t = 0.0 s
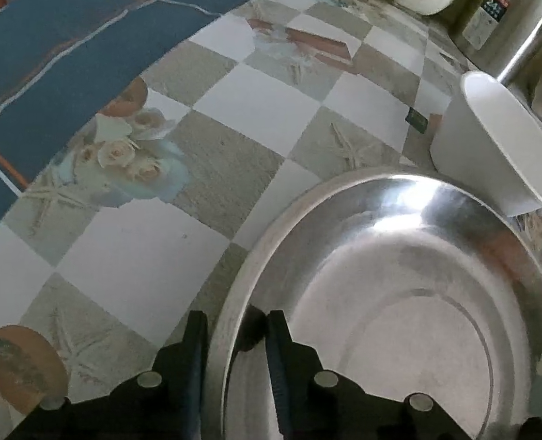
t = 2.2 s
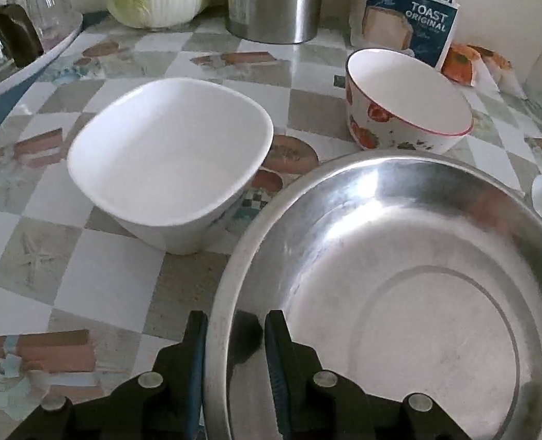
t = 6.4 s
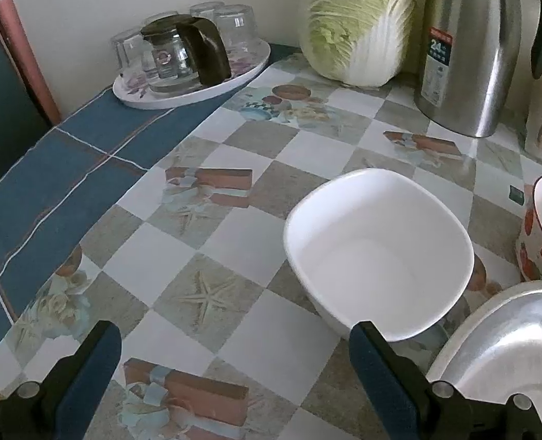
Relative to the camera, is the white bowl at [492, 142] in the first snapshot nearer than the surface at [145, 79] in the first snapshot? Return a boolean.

True

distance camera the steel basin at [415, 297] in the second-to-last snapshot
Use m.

0.155

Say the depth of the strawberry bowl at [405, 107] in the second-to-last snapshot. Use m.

0.270

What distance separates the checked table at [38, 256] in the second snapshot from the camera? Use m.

0.184

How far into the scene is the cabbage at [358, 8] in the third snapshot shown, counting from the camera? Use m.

0.294

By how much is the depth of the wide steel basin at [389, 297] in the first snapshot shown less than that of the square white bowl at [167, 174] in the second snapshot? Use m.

0.073

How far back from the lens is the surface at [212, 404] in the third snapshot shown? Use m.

0.181

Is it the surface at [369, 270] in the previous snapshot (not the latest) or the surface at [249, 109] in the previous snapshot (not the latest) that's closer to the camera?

surface at [369, 270] in the previous snapshot (not the latest)

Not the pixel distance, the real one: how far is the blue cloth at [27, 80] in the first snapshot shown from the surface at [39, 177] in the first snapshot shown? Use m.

0.104

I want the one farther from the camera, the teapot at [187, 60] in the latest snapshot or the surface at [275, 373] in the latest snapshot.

teapot at [187, 60] in the latest snapshot

